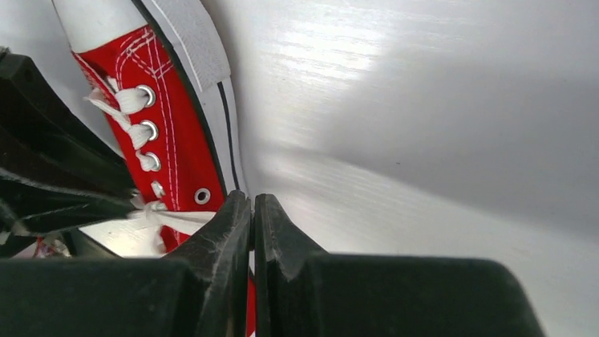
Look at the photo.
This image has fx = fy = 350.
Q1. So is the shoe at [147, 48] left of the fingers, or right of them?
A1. left

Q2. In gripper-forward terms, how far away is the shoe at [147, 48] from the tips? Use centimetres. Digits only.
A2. 5.0

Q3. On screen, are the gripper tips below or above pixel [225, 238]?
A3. above

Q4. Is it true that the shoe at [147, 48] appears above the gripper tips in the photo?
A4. yes

